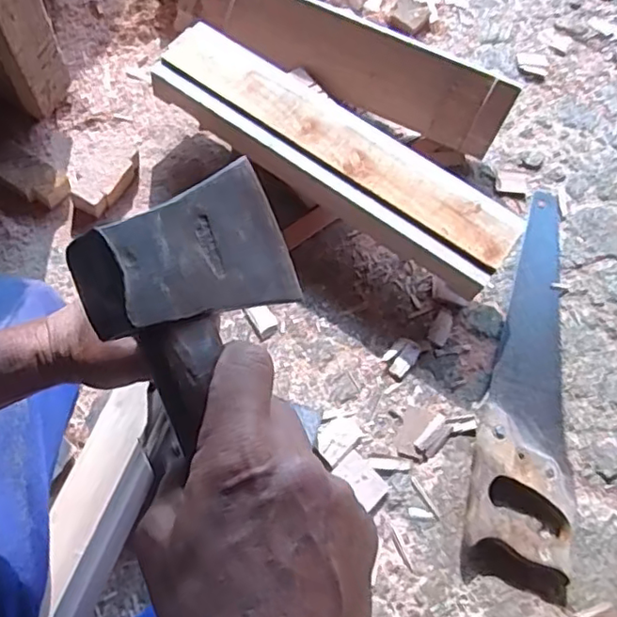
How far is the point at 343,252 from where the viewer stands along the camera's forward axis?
0.853 metres

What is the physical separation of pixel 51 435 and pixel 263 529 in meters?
0.361

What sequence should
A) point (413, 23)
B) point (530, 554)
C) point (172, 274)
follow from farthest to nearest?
point (413, 23) → point (530, 554) → point (172, 274)

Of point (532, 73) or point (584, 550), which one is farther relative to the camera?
point (532, 73)

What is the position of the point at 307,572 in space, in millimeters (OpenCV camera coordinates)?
(-1, 95, 225)

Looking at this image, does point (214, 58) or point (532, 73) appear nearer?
point (214, 58)

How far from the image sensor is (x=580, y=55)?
107.9 cm

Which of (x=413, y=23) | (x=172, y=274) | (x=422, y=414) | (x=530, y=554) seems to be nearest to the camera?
(x=172, y=274)

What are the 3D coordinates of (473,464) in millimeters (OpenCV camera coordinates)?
(191, 182, 747)

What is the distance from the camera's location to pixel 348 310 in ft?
2.687

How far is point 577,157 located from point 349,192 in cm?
42.2

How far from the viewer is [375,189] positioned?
2.530 feet

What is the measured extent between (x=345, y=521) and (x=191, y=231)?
13.9 cm

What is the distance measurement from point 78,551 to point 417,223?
1.713 ft

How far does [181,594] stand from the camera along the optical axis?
217 millimetres

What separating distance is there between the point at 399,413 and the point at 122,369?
0.474 metres

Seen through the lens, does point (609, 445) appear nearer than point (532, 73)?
Yes

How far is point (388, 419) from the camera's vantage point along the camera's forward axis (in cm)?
76.2

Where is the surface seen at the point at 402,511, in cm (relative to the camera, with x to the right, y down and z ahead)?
(10.5, 23.2, 72.4)

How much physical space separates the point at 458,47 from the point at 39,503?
0.955 m

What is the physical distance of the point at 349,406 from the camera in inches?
30.12

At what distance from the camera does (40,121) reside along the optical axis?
0.851 metres

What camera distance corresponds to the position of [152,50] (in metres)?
0.947
